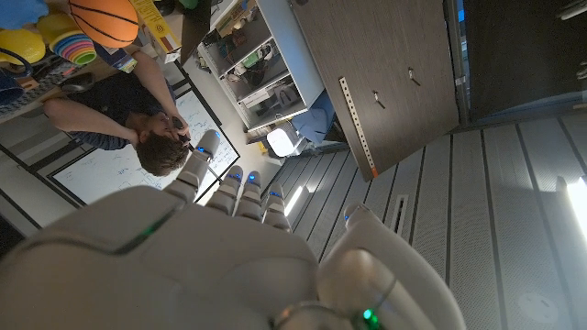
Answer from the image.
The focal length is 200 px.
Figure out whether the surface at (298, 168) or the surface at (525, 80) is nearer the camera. the surface at (525, 80)
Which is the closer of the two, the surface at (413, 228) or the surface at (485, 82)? the surface at (413, 228)
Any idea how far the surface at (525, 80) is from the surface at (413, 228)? 1.28 m
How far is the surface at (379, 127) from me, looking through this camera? 1.52 m
